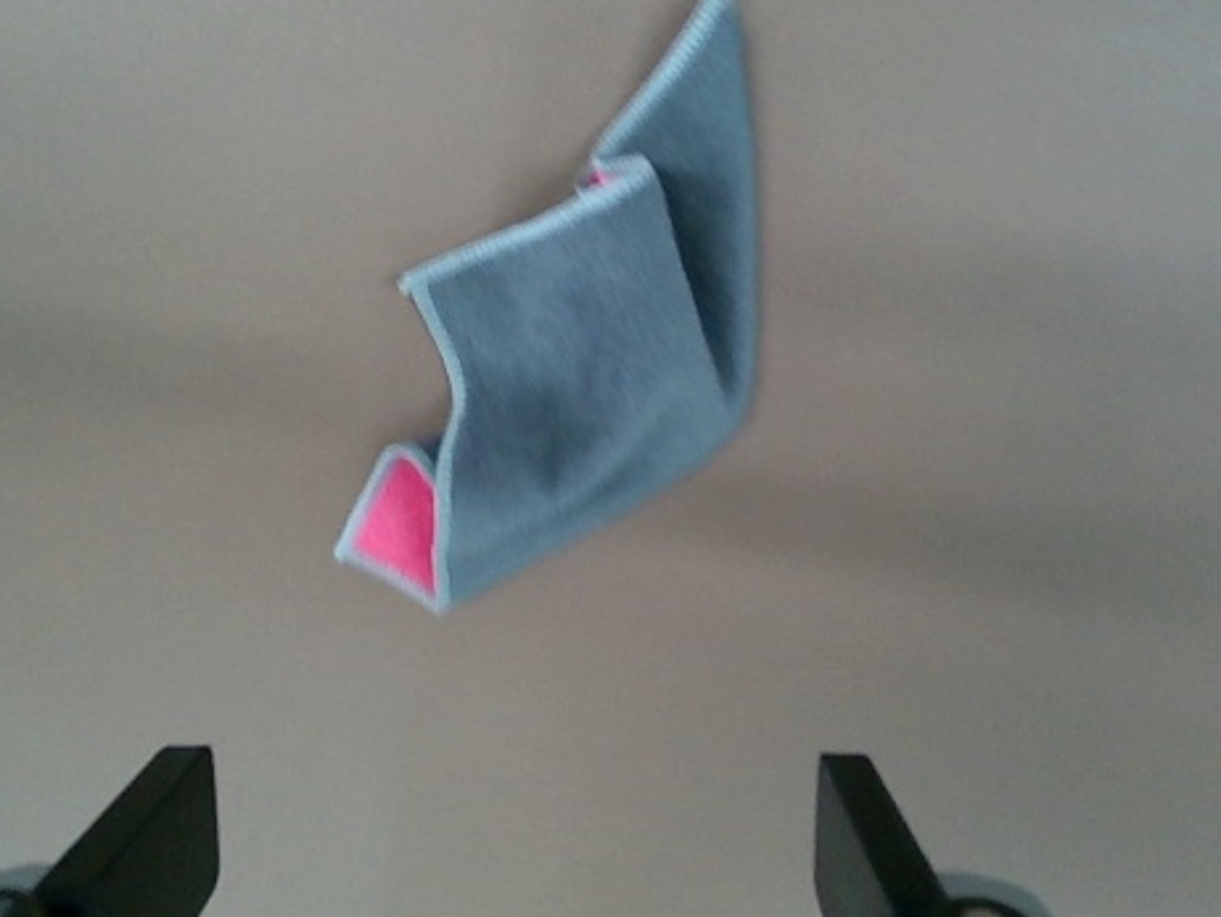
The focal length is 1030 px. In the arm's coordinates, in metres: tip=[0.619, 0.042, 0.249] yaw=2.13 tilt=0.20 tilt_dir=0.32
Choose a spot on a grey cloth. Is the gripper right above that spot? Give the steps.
Grey cloth: pixel (595, 326)
Spot straight below the gripper: (587, 377)
Error right in the image ≈ 0.003 m
Error up in the image ≈ 0.020 m
Image right, in the arm's axes = (cos(yaw), sin(yaw)) = (cos(2.13), sin(2.13)) = (-0.531, 0.848)
Image up, in the arm's axes = (-sin(yaw), cos(yaw)) = (-0.848, -0.531)
Move = error right · image right + error up · image up = 0.003 · (-0.531, 0.848) + 0.020 · (-0.848, -0.531) = (-0.019, -0.008) m
Goal = tip + move = (0.619, 0.042) + (-0.019, -0.008) = (0.600, 0.034) m
Length of the move = √((-0.019)² + (-0.008)²) = 0.021 m
Lined up (within 0.02 m)? 0.021 ≥ 0.02, so no
